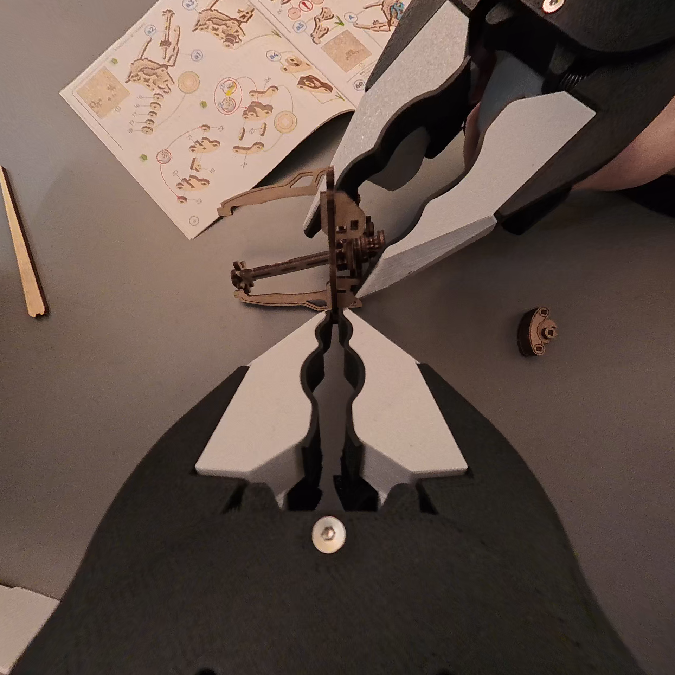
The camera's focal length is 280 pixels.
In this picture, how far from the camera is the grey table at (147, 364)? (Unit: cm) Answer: 17.0 cm
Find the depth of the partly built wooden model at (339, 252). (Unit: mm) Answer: 134 mm
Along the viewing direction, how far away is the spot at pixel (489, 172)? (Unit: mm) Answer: 105 mm
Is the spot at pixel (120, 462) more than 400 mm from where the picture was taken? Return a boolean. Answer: false
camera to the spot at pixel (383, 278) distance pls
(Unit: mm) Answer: 129 mm
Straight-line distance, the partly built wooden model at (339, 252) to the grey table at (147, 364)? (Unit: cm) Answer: 13.3 cm
